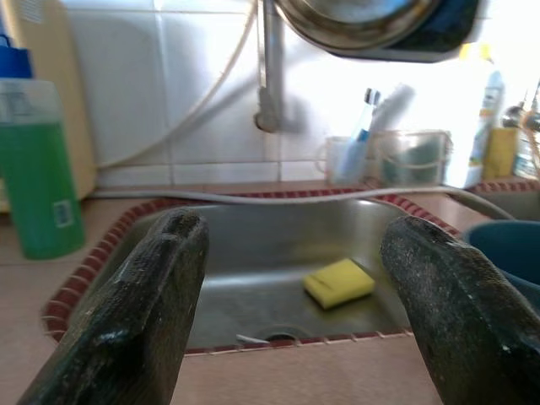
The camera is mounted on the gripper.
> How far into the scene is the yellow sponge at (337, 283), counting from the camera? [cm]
I'd estimate 52.9 cm.
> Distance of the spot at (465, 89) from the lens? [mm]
The camera is 524 mm from the spot at (465, 89).
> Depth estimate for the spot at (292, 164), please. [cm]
I'd estimate 61.3 cm.
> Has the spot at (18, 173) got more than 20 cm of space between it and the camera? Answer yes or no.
Yes.
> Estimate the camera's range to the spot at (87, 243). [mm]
Close to 373 mm.
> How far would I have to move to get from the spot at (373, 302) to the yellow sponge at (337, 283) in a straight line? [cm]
My estimate is 6.2 cm.
